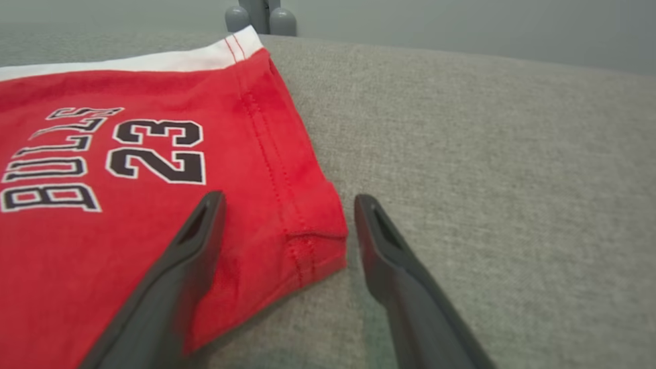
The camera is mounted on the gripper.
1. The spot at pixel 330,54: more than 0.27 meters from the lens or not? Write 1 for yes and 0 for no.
0
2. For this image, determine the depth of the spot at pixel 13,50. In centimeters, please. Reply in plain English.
In camera coordinates, the spot at pixel 13,50 has a depth of 19.5 centimeters.
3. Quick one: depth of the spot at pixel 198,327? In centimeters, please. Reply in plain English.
The spot at pixel 198,327 is at a depth of 8.5 centimeters.
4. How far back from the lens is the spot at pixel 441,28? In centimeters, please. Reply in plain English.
The spot at pixel 441,28 is at a depth of 45.3 centimeters.
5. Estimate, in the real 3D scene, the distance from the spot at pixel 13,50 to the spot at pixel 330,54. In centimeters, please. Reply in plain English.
Going straight from the spot at pixel 13,50 to the spot at pixel 330,54 covers 21.7 centimeters.
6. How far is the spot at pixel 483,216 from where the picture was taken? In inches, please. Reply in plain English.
The estimated depth of the spot at pixel 483,216 from the camera is 4.9 inches.
